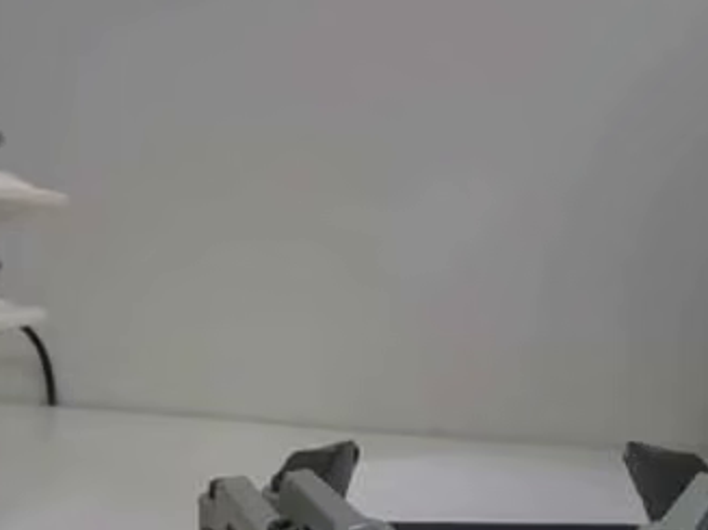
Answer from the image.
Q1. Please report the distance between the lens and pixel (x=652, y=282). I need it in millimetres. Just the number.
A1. 664

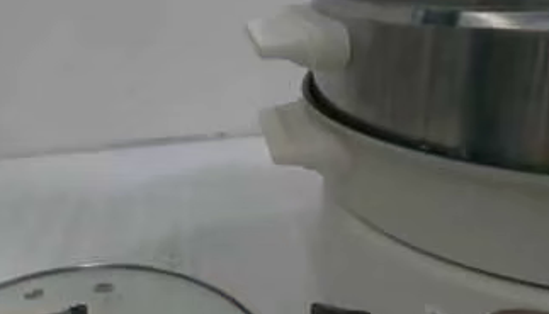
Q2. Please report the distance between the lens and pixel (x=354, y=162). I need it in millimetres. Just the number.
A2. 310

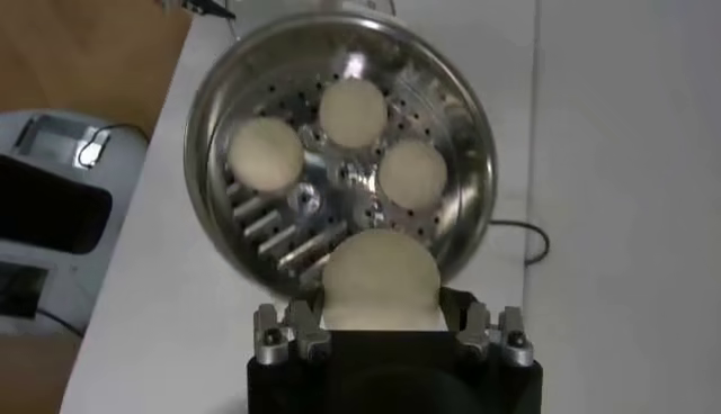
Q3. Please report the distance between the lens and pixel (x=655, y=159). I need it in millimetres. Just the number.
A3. 583

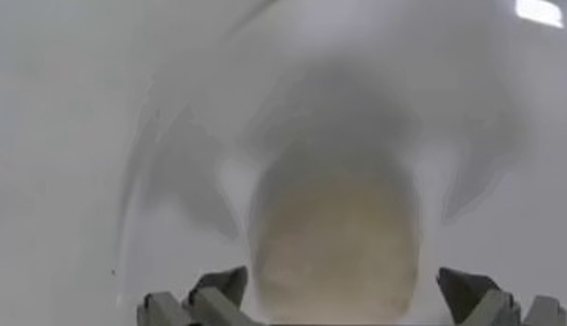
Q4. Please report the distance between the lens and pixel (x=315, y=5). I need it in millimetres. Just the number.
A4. 241

